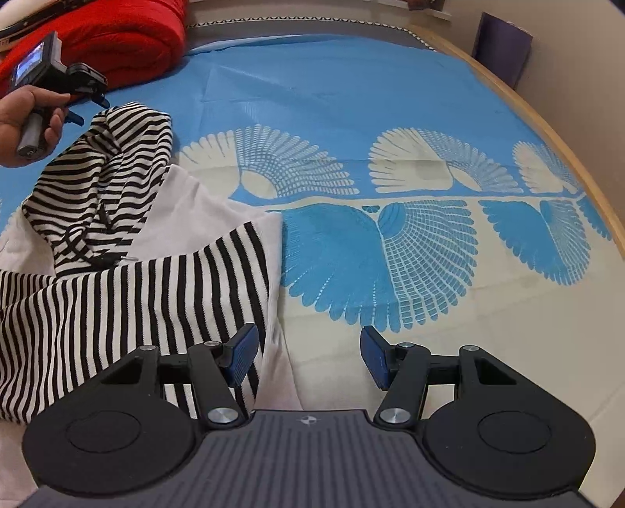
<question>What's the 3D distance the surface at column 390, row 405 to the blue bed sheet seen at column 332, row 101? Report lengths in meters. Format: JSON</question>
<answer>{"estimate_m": 0.490}</answer>
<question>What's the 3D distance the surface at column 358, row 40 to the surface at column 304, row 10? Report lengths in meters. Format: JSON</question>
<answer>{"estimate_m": 0.320}</answer>
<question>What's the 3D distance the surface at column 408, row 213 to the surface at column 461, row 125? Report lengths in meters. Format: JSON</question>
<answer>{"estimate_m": 0.286}</answer>
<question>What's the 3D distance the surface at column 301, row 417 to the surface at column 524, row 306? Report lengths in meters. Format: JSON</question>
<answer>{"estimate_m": 0.318}</answer>
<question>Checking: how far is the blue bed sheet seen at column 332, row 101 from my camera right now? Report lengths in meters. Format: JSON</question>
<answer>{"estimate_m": 0.443}</answer>
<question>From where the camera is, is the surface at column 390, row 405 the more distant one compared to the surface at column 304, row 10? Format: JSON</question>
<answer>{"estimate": false}</answer>
